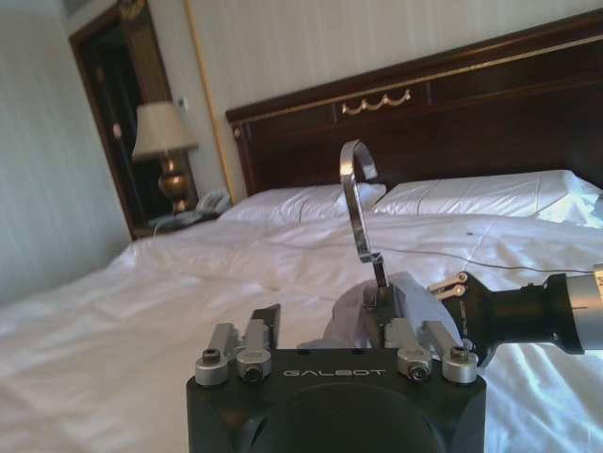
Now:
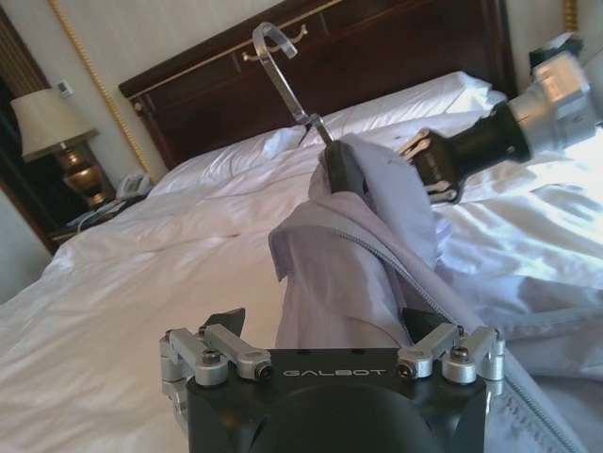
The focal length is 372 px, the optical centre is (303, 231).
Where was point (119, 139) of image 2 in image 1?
[214, 156]
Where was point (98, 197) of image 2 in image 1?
[181, 203]
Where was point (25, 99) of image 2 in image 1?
[148, 108]
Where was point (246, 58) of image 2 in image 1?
[345, 110]
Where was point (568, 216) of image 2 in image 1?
out of view
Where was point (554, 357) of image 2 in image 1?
out of view
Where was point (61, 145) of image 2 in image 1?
[165, 152]
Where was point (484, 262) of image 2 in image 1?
[521, 434]
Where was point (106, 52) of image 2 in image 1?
[224, 80]
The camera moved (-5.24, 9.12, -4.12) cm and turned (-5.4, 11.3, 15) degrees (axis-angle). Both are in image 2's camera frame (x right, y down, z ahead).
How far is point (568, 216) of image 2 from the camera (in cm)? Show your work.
Match in image 1: out of view, so can't triangulate
Depth by eye ≈ 57.2 cm
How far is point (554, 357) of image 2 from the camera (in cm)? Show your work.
Match in image 1: out of view, so can't triangulate
Depth by eye ≈ 37.2 cm
